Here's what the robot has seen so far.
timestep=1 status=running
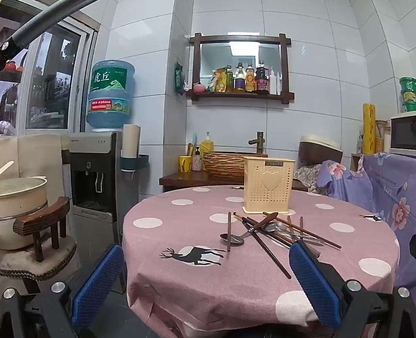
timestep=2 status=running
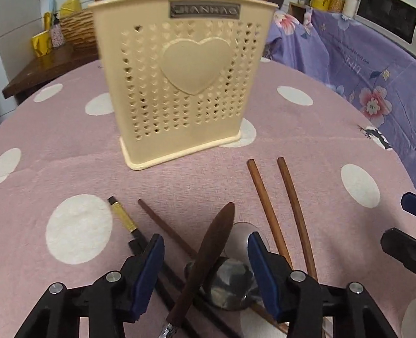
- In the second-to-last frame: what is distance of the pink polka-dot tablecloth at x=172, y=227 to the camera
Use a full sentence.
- By my estimate, the pink polka-dot tablecloth at x=172, y=227 is 44.5 centimetres from the camera.
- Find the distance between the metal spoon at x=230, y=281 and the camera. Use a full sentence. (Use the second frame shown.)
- From the lens, the metal spoon at x=230, y=281 is about 11.7 centimetres away.
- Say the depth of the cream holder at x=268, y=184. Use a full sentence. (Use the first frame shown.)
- The z-distance from the camera to the cream holder at x=268, y=184 is 54.8 centimetres.
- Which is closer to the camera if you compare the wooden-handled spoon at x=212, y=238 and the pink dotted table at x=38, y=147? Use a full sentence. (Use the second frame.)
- Of the wooden-handled spoon at x=212, y=238 and the pink dotted table at x=38, y=147, the one in front from the camera's view is the wooden-handled spoon.
